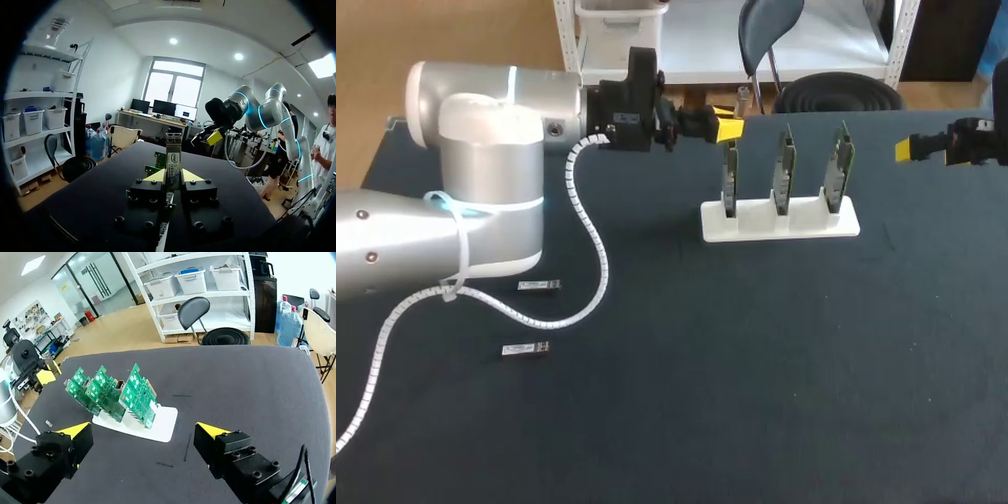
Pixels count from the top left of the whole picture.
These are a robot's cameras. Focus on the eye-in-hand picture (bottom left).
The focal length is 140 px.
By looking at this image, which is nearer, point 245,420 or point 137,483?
point 137,483

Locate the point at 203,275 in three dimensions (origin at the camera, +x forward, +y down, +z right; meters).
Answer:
(1.018, -0.921, 0.358)

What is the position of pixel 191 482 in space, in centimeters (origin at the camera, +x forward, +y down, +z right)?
(19.7, 18.4, 4.9)

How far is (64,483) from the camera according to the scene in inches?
8.63

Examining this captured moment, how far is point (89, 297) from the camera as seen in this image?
10.467 ft

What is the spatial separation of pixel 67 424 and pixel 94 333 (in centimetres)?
303.8

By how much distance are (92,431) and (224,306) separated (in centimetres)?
196.8

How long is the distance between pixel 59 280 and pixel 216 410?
16.833 ft

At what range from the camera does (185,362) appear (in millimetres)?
398

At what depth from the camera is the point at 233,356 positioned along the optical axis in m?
0.360

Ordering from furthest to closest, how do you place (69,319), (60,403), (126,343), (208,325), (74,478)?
(69,319), (126,343), (208,325), (60,403), (74,478)

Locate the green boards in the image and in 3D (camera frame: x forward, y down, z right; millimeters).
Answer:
(109, 392), at (258, 29, -112)

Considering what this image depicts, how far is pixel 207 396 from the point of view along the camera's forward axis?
30.7cm

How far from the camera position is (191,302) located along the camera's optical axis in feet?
2.528

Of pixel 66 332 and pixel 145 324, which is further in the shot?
pixel 66 332

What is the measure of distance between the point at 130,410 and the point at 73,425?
29.8 cm

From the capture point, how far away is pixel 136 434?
28.8cm

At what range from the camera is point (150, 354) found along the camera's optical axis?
465mm
